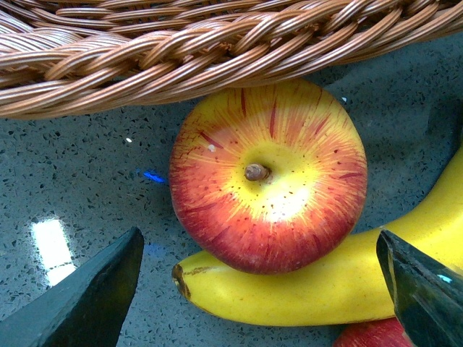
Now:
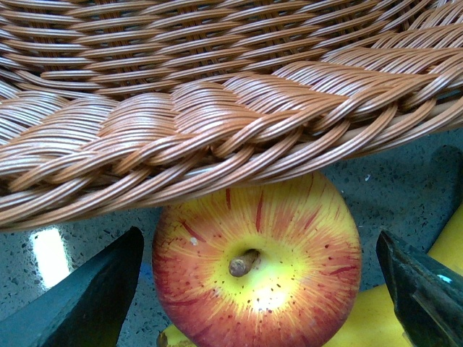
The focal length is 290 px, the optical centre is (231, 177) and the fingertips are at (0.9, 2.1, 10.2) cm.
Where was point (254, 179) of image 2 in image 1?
[267, 73]
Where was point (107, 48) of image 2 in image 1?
out of view
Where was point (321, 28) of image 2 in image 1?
out of view
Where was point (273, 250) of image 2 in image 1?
[285, 159]
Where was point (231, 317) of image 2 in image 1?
[248, 219]
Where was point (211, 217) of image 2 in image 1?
[228, 125]
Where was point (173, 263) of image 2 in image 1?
[192, 170]
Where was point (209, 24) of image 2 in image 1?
out of view
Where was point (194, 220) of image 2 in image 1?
[212, 128]
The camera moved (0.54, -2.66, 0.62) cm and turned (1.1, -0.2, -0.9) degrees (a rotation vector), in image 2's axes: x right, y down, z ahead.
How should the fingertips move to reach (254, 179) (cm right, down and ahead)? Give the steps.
In image 1: (267, 73)
Lens distortion: small
Corrected for the turn = (267, 73) rotated by (-1.1, 0.2, 0.9) degrees = (269, 80)
Shift in y = 80 - 179 = -99 px
Pixels from centre = 80 - 177 = -97 px
Depth = (focal length × move down - pixels from centre × move ahead) / shift = (290 × (-2.66) - (-97) × 0.62) / (-99) = (-771.4 - (-60.14)) / (-99) = -711.26 / (-99) = 7.2 cm
Right of the camera = (x - centre x) × depth / focal length = (254 - 231) × 7.2 / 290 = 0.6 cm
Down from the camera = (y - centre y) × depth / focal length = (179 - 177) × 7.2 / 290 = 0.0 cm
From the fingertips = (right, down, depth) - fingertips = (0.6, 0.0, 7.2) - (0.9, 2.1, 10.2) = (-0.3, -2.1, -3.0) cm
Between the fingers? no
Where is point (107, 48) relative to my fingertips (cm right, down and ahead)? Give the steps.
In image 1: out of view, so can't triangulate
Depth ≈ 11.8 cm
Right of the camera = (x - centre x) × depth / focal length = (107 - 231) × 11.8 / 290 = -5.0 cm
Down from the camera = (y - centre y) × depth / focal length = (48 - 177) × 11.8 / 290 = -5.2 cm
From the fingertips = (right, down, depth) - fingertips = (-5.0, -5.2, 11.8) - (0.9, 2.1, 10.2) = (-5.9, -7.3, 1.6) cm
Between the fingers? no
